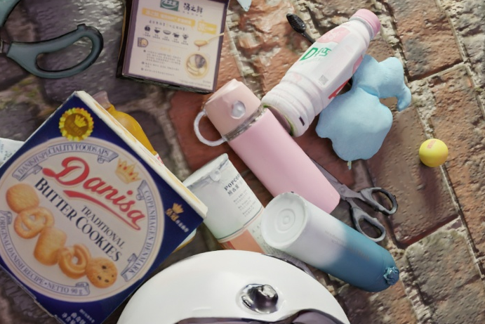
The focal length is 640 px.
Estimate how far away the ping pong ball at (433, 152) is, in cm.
91.7
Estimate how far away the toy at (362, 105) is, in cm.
86.8
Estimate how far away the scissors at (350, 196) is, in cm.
85.7
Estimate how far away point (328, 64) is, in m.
0.794
